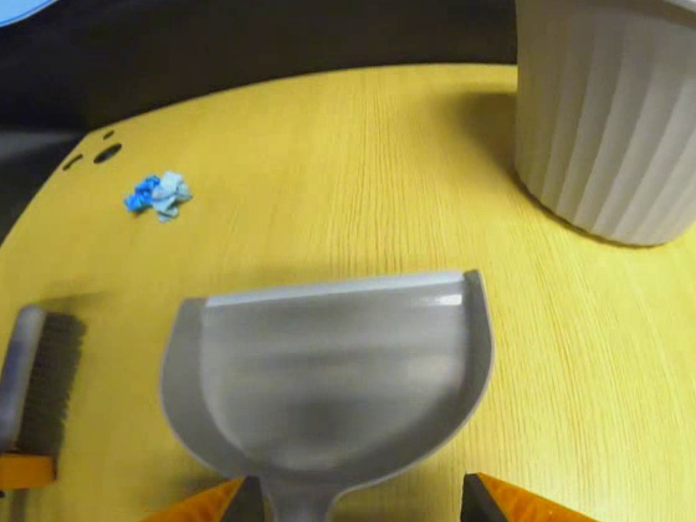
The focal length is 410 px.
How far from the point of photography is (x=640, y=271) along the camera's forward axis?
23.3 centimetres

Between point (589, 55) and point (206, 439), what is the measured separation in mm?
321

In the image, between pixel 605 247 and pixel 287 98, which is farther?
pixel 287 98

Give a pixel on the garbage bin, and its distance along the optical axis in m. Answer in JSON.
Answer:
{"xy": [634, 92], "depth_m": 0.156}

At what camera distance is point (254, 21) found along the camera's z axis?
0.427 metres

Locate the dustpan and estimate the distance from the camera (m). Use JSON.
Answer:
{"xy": [326, 375], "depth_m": 0.217}

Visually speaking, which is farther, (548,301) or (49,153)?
(49,153)

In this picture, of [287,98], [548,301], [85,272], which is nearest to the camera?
[548,301]

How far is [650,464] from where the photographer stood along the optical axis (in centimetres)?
14.5

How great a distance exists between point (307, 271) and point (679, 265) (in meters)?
0.289

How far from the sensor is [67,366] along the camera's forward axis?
25.2 centimetres

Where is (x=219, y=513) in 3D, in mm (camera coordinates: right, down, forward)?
(-43, 91, 99)

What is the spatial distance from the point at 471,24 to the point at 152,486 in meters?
0.642

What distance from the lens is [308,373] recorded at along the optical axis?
0.219 m

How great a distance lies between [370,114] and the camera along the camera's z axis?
1.357ft

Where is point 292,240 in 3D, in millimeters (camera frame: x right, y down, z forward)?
(-42, -18, 298)

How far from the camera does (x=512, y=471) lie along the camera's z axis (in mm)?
164

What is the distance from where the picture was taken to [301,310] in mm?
242

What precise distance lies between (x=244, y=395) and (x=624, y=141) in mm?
286
